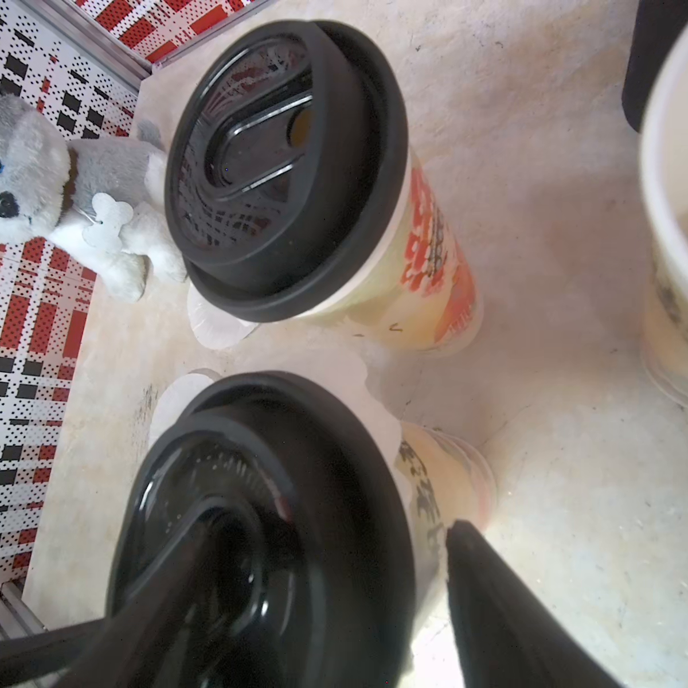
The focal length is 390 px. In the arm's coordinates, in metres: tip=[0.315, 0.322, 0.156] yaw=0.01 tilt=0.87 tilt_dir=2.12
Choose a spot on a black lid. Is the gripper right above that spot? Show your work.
Black lid: pixel (287, 159)
Where the gripper would land: (330, 558)
Gap right in the image ≈ 0.002 m
Gap up in the image ≈ 0.090 m
Image right, in the arm's axes = (cos(yaw), sin(yaw)) = (cos(0.01), sin(0.01)) = (1.000, 0.010)
Image up, in the arm's axes = (-sin(yaw), cos(yaw)) = (-0.010, 1.000)
Move = gap right * image right + gap up * image up = 0.002 * (1.000, 0.010) + 0.090 * (-0.010, 1.000) = (0.001, 0.090) m
Goal = tip + move = (0.315, 0.322) + (0.001, 0.090) = (0.316, 0.412) m
Distance to move = sqrt(0.001^2 + 0.090^2) = 0.090 m
Lined up (within 0.02 m)? 0.090 >= 0.02, so no
